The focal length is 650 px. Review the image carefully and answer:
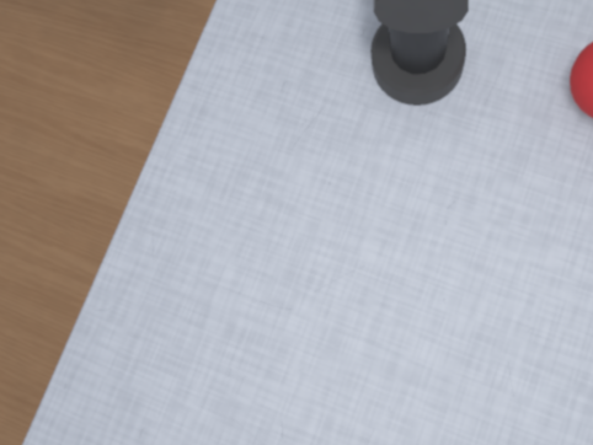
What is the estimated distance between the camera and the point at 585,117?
610mm

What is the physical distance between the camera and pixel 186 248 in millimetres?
649

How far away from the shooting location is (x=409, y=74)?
610 mm

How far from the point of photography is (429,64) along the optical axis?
23.30 inches

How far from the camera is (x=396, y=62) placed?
1.992 ft

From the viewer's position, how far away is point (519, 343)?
0.580 m

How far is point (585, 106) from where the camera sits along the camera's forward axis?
0.573 meters

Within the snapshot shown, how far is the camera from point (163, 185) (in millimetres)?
666

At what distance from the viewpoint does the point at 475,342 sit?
587 mm
